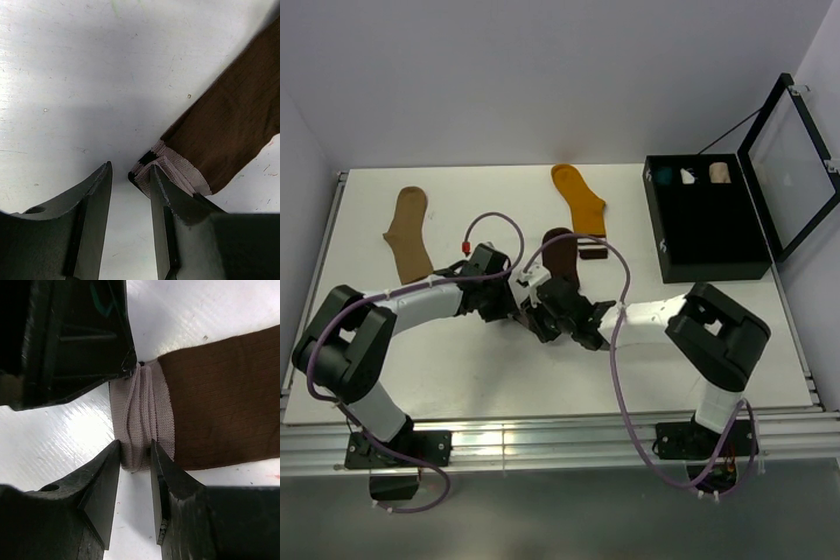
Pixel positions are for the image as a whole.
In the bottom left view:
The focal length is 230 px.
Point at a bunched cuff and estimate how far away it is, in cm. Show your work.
Location: (145, 408)
Opposite edges: (112, 422), (172, 410)
Span in pixels = √((172 - 112)² + (422 - 410)²) = 61 px
Physical span ≈ 4.0 cm
Depth = focal length × physical span / span in pixels = 230 × 4.0 / 61 = 15.1 cm
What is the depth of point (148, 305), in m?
0.16
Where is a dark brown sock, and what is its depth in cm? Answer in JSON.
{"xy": [243, 385], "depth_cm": 14.5}
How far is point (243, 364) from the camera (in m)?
0.14
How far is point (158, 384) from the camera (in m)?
0.15
